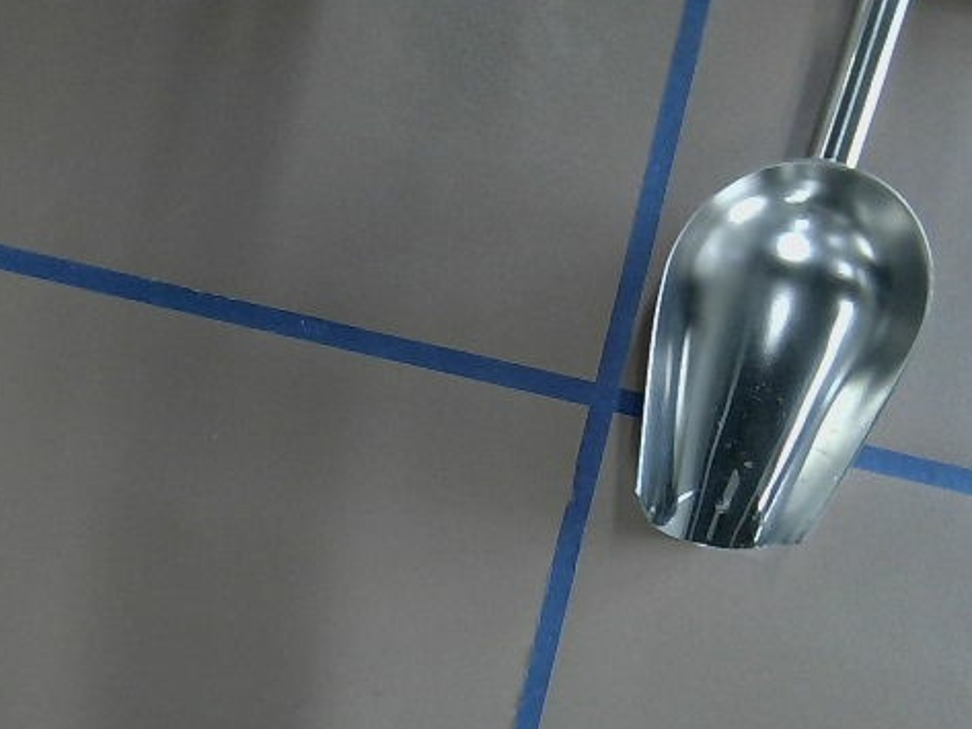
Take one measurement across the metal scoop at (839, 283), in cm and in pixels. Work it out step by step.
Physical size ≈ 9.3 cm
Opposite edges: (686, 221), (924, 318)
Size in pixels = √((924 − 686)² + (318 − 221)²) = 257 px
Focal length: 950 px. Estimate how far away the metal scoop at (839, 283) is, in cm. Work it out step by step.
Distance = focal length × physical size ÷ size in pixels = 950 × 9.3 ÷ 257 = 34.4 cm
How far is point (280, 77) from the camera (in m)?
0.380
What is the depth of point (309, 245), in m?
0.382
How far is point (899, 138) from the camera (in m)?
0.383
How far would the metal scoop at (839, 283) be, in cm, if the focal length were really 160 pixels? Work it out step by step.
Distance = focal length × physical size ÷ size in pixels = 160 × 9.3 ÷ 257 = 5.8 cm
